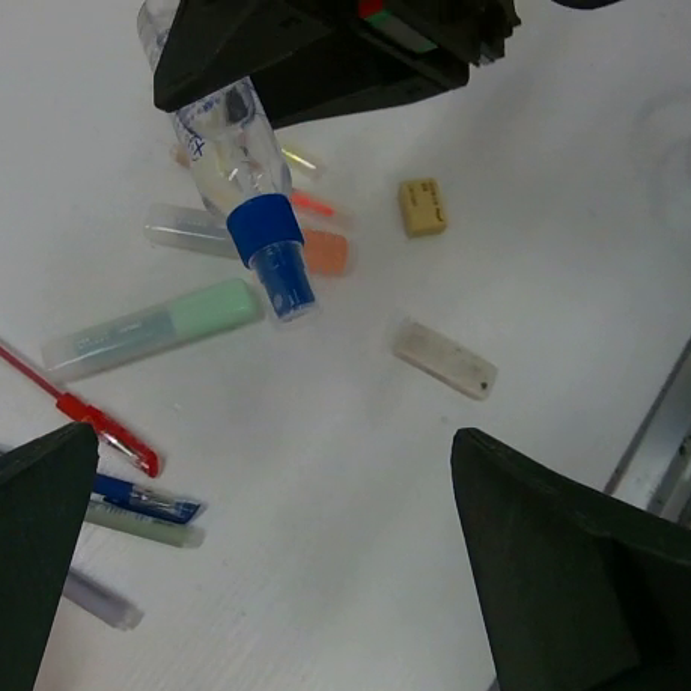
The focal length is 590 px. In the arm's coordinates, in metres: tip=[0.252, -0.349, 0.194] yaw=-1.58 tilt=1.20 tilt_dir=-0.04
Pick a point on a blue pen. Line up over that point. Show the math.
Blue pen: at (136, 497)
Going straight down, the gripper lands at: (259, 503)
Offset right in the picture ≈ -0.063 m
Offset up in the picture ≈ 0.001 m
Picture right, in the arm's axes = (cos(yaw), sin(yaw)) = (cos(-1.58), sin(-1.58)) = (-0.009, -1.000)
Picture up, in the arm's axes = (-sin(yaw), cos(yaw)) = (1.000, -0.009)
Move = offset right × picture right + offset up × picture up = -0.063 × (-0.009, -1.000) + 0.001 × (1.000, -0.009) = (0.002, 0.063) m
New position = tip + move = (0.252, -0.349) + (0.002, 0.063) = (0.254, -0.286) m
Length of the move = √(0.002² + 0.063²) = 0.063 m
Lined up before the move (within 0.02 m)? 0.063 ≥ 0.02, so no
